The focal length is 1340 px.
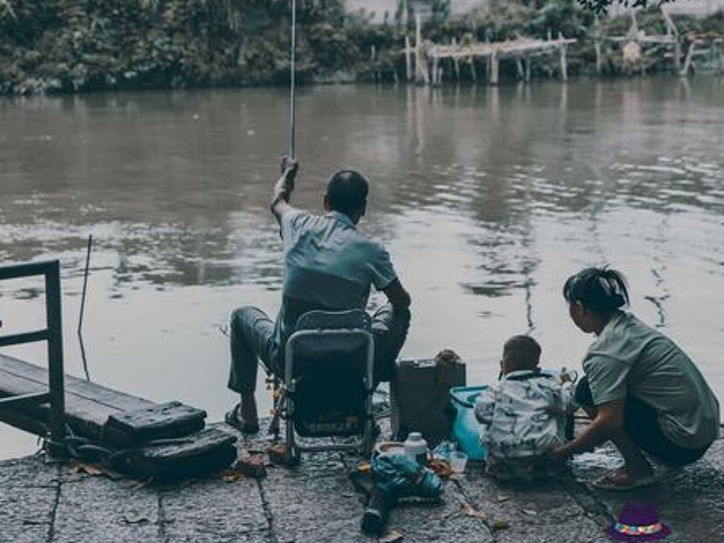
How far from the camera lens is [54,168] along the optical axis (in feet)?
65.0

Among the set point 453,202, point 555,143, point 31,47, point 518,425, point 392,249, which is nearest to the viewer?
point 518,425

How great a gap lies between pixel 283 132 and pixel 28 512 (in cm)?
1963

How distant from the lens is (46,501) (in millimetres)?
5301

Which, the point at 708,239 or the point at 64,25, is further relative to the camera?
the point at 64,25

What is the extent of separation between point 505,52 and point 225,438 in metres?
31.6

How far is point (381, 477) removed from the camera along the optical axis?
5.16 meters

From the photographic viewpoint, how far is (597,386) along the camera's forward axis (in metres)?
5.20

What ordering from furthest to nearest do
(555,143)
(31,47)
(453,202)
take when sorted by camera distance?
1. (31,47)
2. (555,143)
3. (453,202)

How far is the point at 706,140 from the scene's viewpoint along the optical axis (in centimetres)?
2175

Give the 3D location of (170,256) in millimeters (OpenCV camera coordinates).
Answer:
(-1852, -149, 12875)

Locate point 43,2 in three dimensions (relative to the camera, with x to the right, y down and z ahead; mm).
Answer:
(-8843, -7466, 36839)

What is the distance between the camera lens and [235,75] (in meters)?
37.5

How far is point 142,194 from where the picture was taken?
17.1 metres

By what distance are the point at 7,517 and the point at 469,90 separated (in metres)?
30.2

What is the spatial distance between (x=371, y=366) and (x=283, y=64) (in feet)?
108

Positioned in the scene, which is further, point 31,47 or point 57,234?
point 31,47

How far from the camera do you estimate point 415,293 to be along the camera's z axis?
36.3ft

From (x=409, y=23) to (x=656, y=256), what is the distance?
90.5 feet

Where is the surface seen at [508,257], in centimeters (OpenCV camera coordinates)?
(138, -13, 1255)

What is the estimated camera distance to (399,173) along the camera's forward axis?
1862 cm

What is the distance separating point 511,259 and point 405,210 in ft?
10.7

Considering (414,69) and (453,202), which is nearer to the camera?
(453,202)
